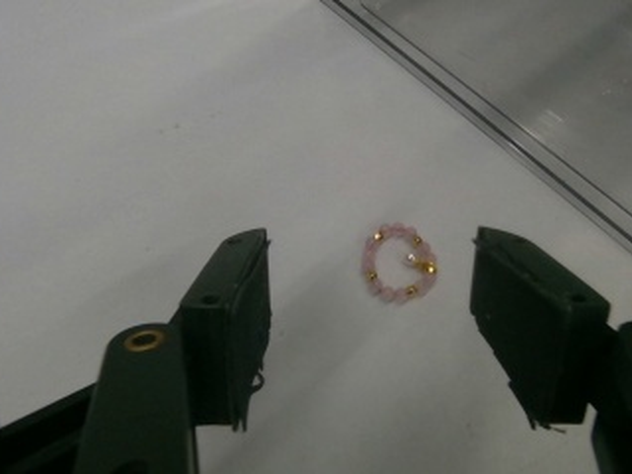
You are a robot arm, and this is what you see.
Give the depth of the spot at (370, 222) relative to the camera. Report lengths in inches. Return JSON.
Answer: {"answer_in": 6.1}
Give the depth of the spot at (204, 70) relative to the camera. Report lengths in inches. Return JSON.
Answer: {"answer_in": 7.4}
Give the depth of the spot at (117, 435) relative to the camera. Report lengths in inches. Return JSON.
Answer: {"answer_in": 2.0}
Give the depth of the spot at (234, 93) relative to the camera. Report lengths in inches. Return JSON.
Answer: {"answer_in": 7.1}
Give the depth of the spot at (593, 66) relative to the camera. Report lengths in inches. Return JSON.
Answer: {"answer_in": 8.0}
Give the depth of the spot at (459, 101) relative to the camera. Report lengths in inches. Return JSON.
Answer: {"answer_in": 7.3}
